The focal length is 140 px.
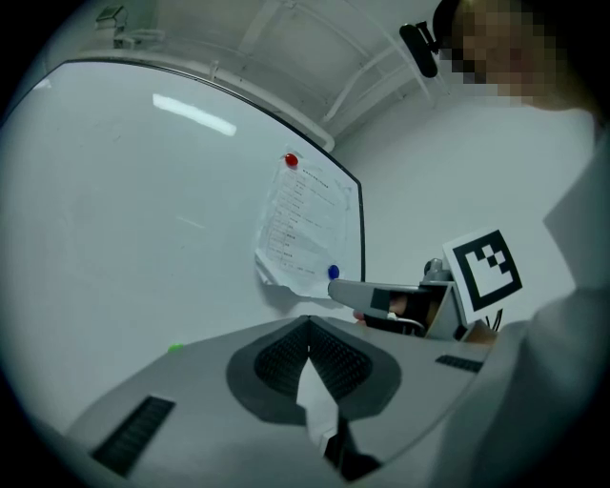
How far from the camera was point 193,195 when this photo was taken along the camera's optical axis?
15.4 cm

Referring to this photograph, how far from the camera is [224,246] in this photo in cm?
17.1

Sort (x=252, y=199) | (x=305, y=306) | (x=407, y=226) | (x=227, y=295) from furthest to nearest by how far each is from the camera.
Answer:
(x=407, y=226), (x=305, y=306), (x=252, y=199), (x=227, y=295)

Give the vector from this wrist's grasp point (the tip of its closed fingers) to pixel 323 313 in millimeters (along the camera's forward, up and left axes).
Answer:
(141, -73, -25)

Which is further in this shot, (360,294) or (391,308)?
(360,294)

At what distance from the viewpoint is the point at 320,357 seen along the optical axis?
8.5 centimetres

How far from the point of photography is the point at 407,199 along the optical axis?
0.943m

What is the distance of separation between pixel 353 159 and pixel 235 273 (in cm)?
183.4

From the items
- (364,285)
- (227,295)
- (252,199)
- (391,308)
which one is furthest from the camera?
(252,199)

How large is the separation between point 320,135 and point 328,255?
1472 millimetres

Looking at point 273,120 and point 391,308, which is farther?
point 273,120

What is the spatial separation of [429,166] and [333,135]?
133.7cm

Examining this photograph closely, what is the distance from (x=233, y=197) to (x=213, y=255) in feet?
0.289

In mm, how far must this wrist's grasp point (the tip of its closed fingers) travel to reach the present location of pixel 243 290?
111

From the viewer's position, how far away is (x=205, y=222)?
160mm

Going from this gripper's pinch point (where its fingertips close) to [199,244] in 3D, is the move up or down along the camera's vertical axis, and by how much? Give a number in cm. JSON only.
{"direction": "up", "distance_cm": 5.4}

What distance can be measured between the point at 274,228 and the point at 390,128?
1849 millimetres

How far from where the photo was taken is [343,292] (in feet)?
0.492

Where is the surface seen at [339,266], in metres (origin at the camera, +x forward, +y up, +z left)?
(0.303, -0.046, -0.073)

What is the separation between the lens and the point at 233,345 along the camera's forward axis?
6.0 cm

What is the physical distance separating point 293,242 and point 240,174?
13.9cm

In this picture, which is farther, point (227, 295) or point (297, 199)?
point (297, 199)

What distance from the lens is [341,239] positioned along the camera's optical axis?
326 mm

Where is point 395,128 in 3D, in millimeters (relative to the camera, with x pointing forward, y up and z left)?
(1131, 1243, -947)

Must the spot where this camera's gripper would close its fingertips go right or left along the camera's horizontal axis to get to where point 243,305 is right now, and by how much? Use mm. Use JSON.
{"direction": "left", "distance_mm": 89}

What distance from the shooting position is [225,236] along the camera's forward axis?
17.4 cm

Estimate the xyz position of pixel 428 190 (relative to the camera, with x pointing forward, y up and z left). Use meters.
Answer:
(0.821, 0.399, -0.889)
